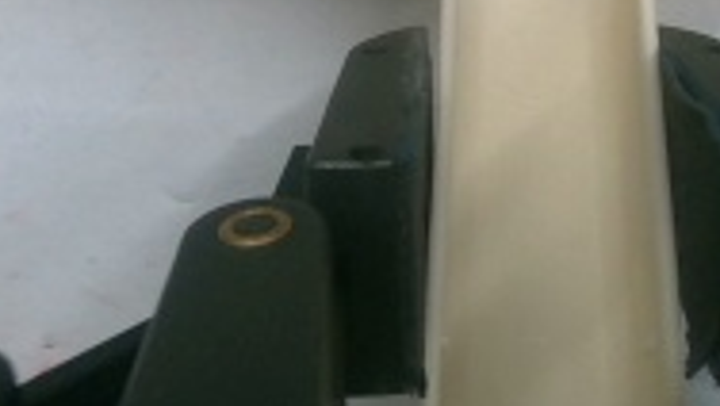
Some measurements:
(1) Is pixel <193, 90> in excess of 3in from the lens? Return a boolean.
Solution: True
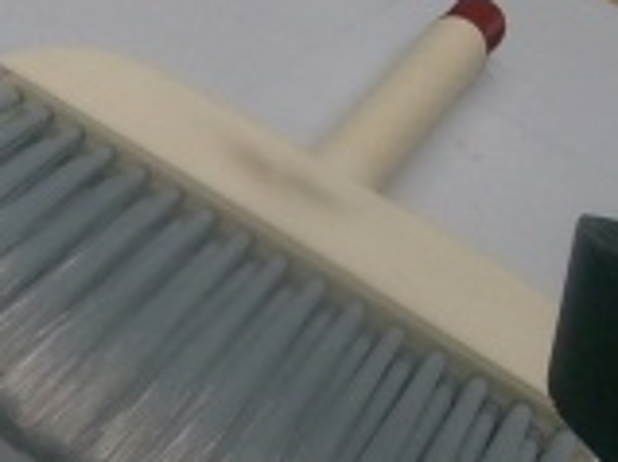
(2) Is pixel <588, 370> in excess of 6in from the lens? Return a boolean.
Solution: False
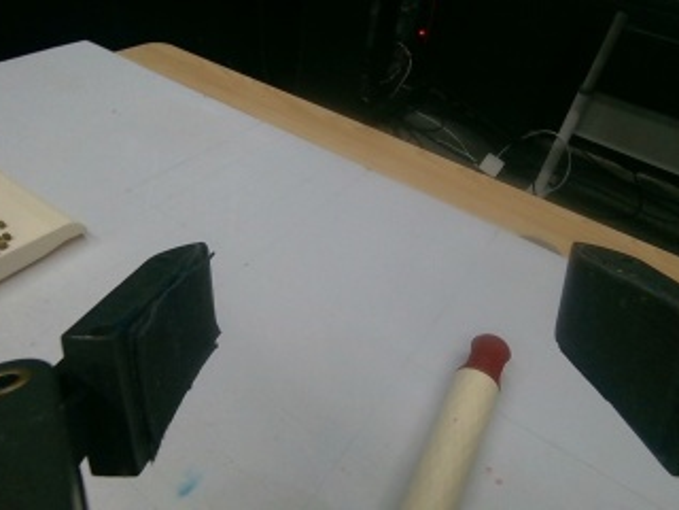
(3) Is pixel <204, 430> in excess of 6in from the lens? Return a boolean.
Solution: True
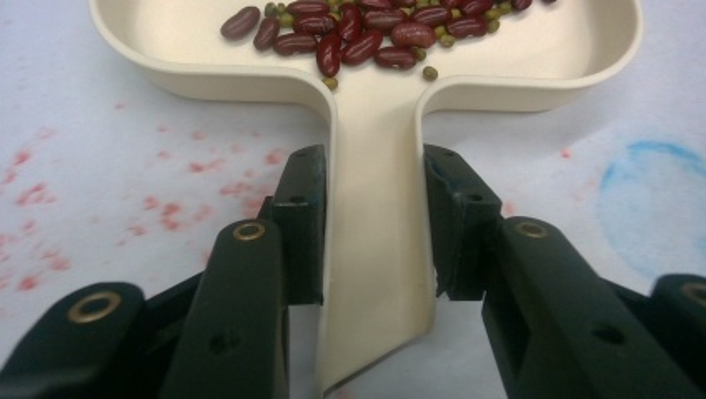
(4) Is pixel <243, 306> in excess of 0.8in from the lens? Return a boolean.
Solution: True
